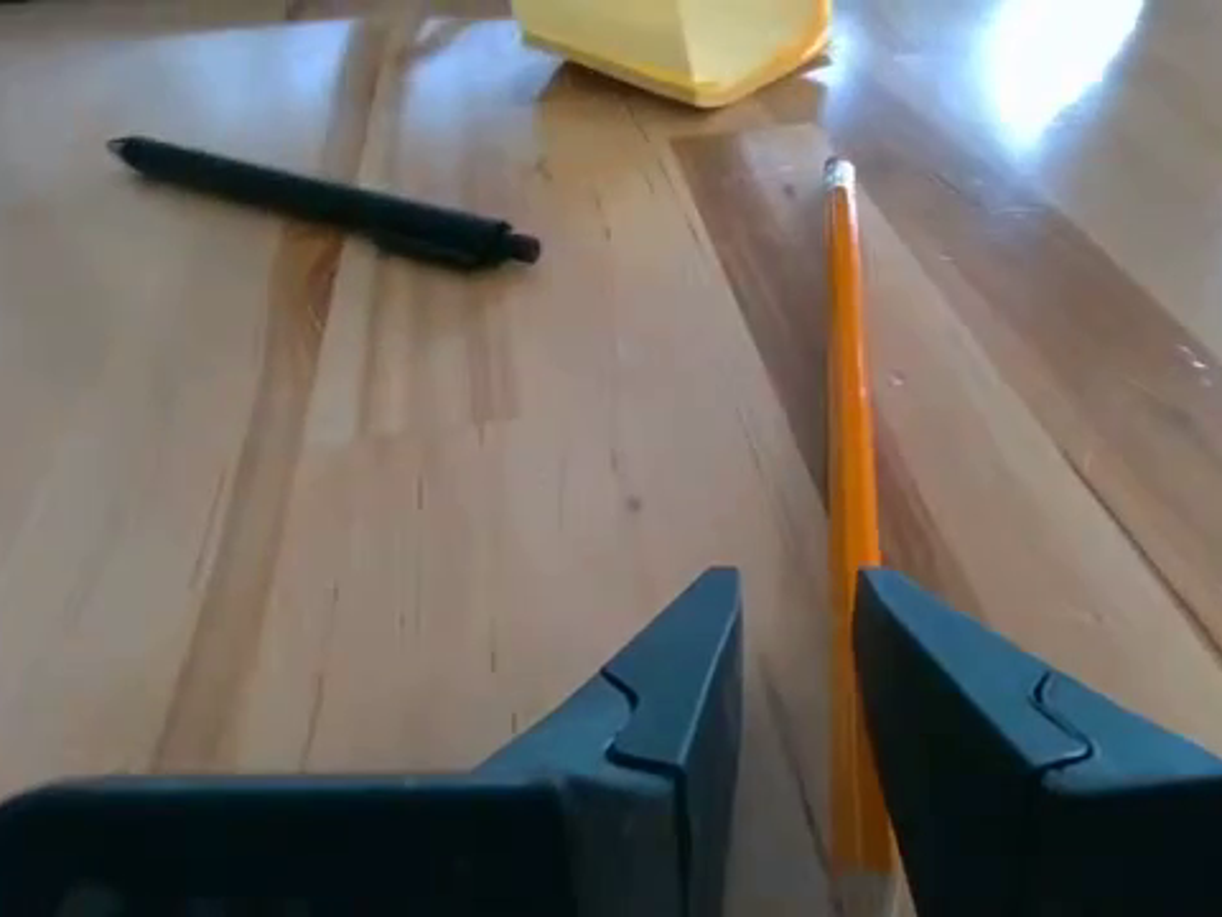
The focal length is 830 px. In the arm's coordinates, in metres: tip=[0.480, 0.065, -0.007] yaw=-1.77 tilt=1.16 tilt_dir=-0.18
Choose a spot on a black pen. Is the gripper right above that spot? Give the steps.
Black pen: at (319, 197)
Going straight down, the gripper lands at: (812, 604)
Offset right in the picture ≈ -0.100 m
Offset up in the picture ≈ 0.100 m
Picture right, in the arm's axes = (cos(yaw), sin(yaw)) = (cos(-1.77), sin(-1.77)) = (-0.198, -0.980)
Picture up, in the arm's axes = (-sin(yaw), cos(yaw)) = (0.980, -0.198)
Move = offset right × picture right + offset up × picture up = -0.100 × (-0.198, -0.980) + 0.100 × (0.980, -0.198) = (0.118, 0.078) m
Target = tip + move = (0.480, 0.065) + (0.118, 0.078) = (0.598, 0.143) m
Length of the move = √(0.118² + 0.078²) = 0.141 m
Lined up (within 0.02 m)? 0.141 ≥ 0.02, so no
